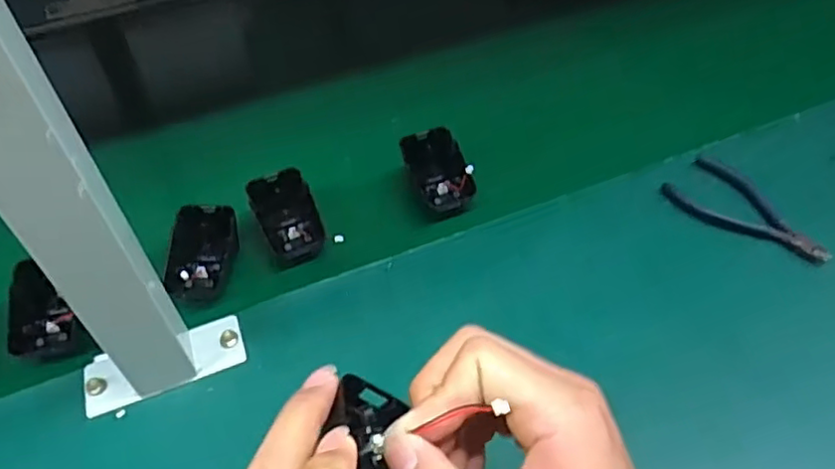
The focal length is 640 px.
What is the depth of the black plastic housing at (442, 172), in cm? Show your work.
Edge pixels: (426, 130), (455, 214)
Physical size parallel to the image plane ≈ 7.3 cm
Apparent size = sqrt((455 - 426)^2 + (214 - 130)^2) = 89 px
Depth = focal length * physical size / apparent size = 640 * 7.3 / 89 = 52.5 cm
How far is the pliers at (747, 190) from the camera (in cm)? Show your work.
Edge pixels: (666, 182), (819, 264)
Physical size parallel to the image plane ≈ 13.6 cm
Apparent size = sqrt((819 - 666)^2 + (264 - 182)^2) = 174 px
Depth = focal length * physical size / apparent size = 640 * 13.6 / 174 = 50.0 cm
